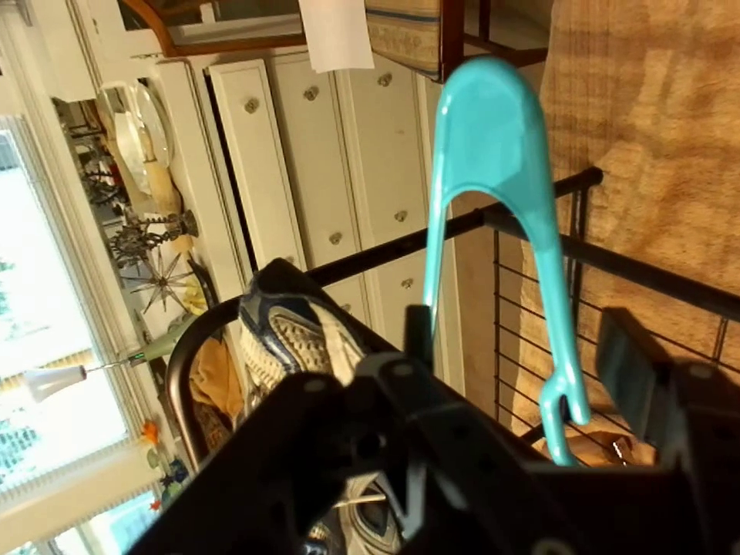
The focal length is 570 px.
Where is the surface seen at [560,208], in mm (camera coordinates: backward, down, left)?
(-564, -70, -194)

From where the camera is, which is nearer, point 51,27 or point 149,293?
point 51,27

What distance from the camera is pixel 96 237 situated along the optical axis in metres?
1.884

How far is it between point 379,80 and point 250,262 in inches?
26.53

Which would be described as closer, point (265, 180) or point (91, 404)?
point (265, 180)

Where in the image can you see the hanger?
(491, 146)

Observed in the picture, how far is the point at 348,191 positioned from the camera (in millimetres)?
1785

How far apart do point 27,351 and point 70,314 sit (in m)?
0.189

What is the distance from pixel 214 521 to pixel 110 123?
228.0 centimetres

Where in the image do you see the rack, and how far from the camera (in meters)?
(682,290), 0.326 meters

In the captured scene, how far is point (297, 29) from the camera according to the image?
60.76 inches

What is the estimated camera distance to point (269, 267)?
29.2 cm

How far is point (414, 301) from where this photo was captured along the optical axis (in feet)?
6.686

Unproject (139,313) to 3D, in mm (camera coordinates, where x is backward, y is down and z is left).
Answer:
(-2020, 124, 794)

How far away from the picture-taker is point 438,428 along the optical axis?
0.313 feet

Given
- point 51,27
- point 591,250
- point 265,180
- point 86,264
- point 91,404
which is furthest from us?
point 91,404

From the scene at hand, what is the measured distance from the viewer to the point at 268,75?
1519 millimetres

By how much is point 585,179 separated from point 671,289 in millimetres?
210

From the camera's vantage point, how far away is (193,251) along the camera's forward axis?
1751mm
